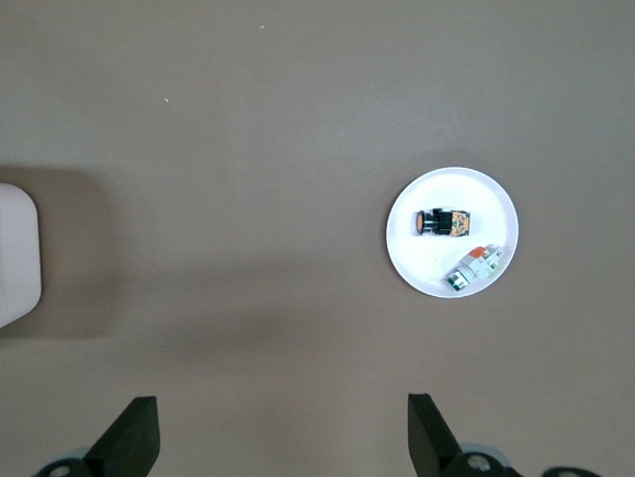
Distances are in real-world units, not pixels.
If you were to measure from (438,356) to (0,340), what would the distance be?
671mm

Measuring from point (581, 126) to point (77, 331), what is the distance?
31.35 inches

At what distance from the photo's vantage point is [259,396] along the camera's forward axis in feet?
2.115

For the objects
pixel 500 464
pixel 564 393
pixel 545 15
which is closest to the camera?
pixel 500 464

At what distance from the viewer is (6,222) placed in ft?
1.708

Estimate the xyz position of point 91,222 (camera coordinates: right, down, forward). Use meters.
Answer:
(-0.332, -0.024, 0.616)

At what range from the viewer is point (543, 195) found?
610 millimetres

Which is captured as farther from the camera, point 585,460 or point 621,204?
point 585,460

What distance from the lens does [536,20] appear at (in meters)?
0.584

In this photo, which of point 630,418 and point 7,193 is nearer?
point 7,193

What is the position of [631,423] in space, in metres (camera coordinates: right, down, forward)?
(0.483, 0.285, 0.648)

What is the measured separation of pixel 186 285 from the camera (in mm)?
626

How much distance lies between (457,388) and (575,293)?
223mm

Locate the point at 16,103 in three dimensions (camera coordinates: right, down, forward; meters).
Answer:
(-0.429, -0.193, 0.597)

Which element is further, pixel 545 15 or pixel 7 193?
pixel 545 15

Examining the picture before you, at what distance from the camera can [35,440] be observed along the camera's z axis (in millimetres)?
655

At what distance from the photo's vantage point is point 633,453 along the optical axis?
0.654 m

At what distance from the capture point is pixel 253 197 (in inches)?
24.06

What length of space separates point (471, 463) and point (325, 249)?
0.519 meters

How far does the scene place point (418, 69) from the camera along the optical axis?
1.940ft

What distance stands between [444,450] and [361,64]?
56.4 centimetres

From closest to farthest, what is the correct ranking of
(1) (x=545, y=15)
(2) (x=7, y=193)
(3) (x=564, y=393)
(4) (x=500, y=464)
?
(4) (x=500, y=464), (2) (x=7, y=193), (1) (x=545, y=15), (3) (x=564, y=393)

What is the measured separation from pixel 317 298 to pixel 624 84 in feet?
1.711
